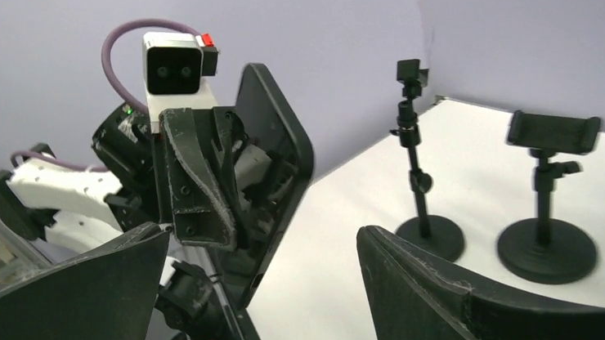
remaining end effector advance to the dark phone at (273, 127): 0.029 m
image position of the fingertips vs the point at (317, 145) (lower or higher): lower
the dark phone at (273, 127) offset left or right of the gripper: right: 0.005 m
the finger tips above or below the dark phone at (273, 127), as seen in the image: below
